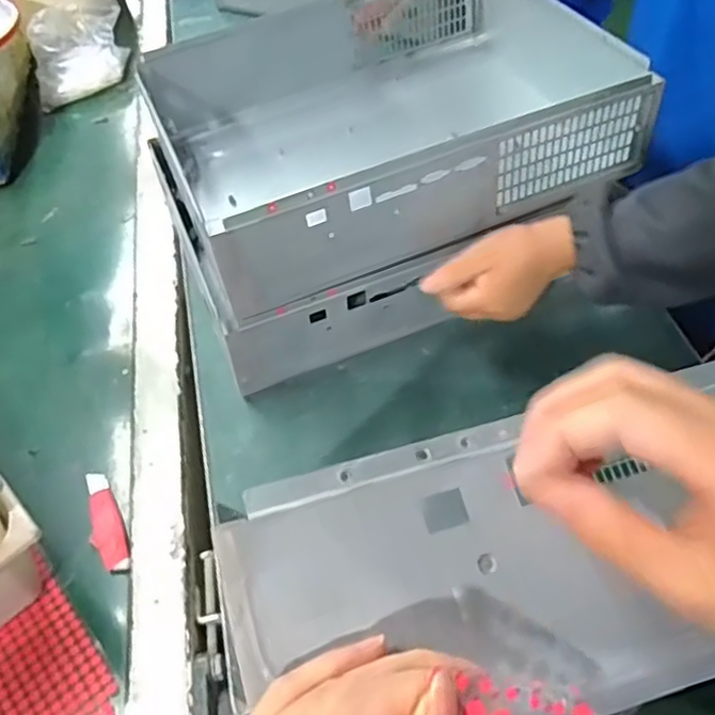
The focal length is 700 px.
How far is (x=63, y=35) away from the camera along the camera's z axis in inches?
40.39

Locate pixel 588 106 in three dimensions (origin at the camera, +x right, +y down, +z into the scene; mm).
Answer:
(194, -212, 582)

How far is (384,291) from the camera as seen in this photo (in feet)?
2.13

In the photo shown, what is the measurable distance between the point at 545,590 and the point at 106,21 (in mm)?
1059

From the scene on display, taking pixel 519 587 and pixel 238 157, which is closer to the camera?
pixel 519 587

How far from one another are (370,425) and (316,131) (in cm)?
34.7

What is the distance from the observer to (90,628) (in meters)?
0.58

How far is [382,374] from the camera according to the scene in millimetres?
705

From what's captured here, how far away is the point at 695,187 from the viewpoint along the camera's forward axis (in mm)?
556

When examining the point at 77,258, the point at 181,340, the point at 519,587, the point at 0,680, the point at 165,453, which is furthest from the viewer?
the point at 77,258

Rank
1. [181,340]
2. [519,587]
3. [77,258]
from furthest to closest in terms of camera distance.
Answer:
[77,258]
[181,340]
[519,587]

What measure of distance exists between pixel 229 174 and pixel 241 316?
0.751 feet

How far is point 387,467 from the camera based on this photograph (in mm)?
280

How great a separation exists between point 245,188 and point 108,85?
45.4 cm

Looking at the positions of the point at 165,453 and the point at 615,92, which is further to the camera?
the point at 165,453

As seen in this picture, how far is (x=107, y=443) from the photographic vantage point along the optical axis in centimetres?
67.3

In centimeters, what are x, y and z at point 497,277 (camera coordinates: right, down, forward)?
(11.9, -6.8, 59.6)

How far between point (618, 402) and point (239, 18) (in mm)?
1136

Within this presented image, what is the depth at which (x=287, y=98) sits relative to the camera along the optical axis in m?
0.81

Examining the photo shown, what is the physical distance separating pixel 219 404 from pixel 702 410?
54.0 centimetres

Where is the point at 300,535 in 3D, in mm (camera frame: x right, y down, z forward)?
(-22, 67, 270)

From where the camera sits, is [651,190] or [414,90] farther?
[414,90]

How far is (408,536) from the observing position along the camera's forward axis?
0.27 meters
